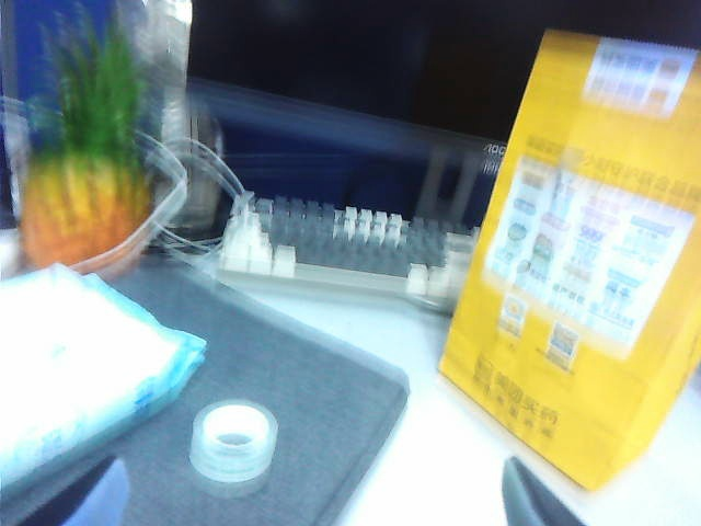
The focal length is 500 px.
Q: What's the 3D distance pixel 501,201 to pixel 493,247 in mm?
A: 34
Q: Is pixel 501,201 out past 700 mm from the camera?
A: no
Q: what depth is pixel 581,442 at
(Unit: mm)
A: 342
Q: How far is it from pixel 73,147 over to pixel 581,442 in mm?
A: 442
